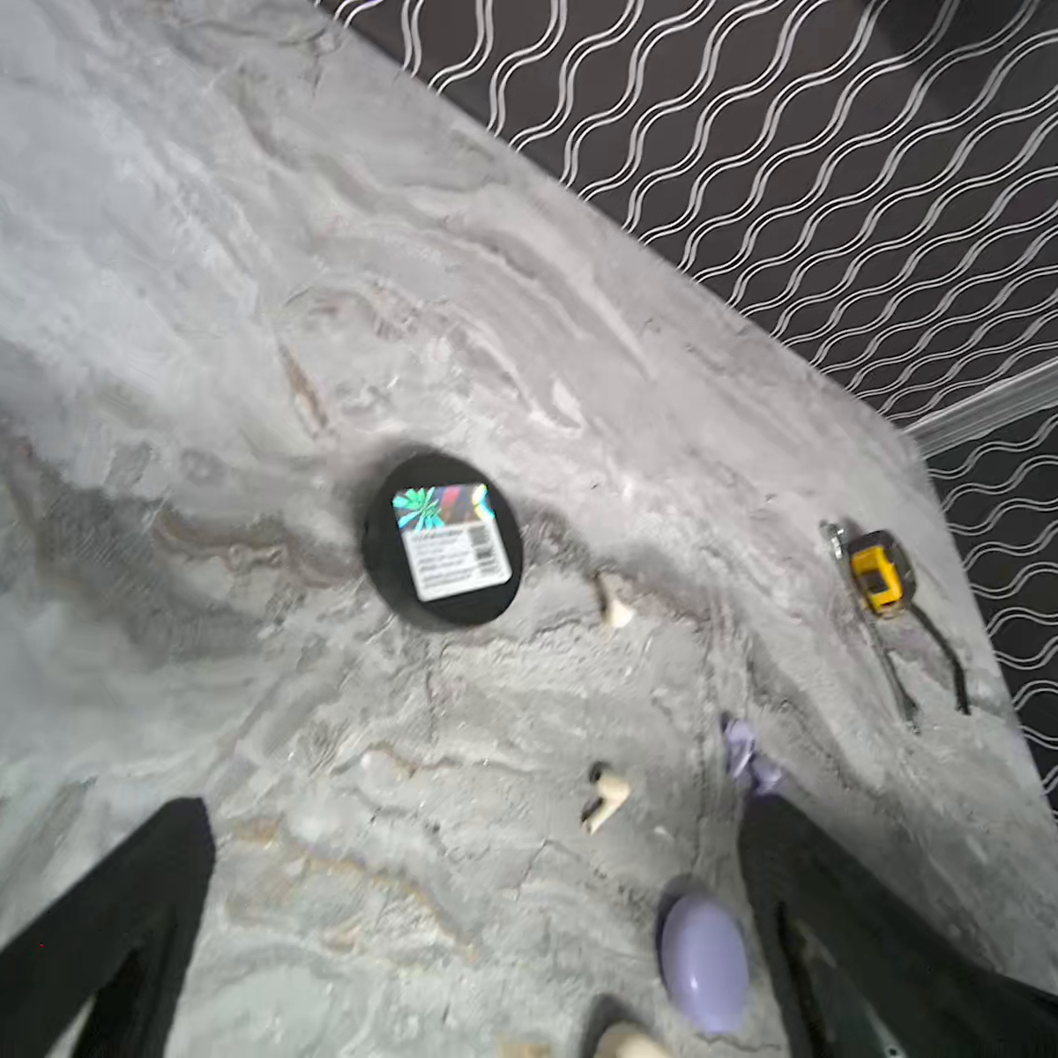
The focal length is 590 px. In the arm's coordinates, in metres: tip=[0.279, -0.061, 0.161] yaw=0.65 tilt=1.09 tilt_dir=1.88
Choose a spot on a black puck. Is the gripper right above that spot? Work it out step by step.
Black puck: pixel (439, 534)
Going straight down, the gripper lands at: (241, 852)
Offset right in the image ≈ 0.060 m
Offset up in the image ≈ 0.122 m
Image right, in the arm's axes = (cos(yaw), sin(yaw)) = (cos(0.65), sin(0.65)) = (0.796, 0.605)
Image up, in the arm's axes = (-sin(yaw), cos(yaw)) = (-0.605, 0.796)
Move = offset right · image right + offset up · image up = 0.060 · (0.796, 0.605) + 0.122 · (-0.605, 0.796) = (-0.026, 0.133) m
Target = tip + move = (0.279, -0.061) + (-0.026, 0.133) = (0.253, 0.072) m
Length of the move = √((-0.026)² + 0.133²) = 0.136 m
Lined up (within 0.02 m)? 0.136 ≥ 0.02, so no
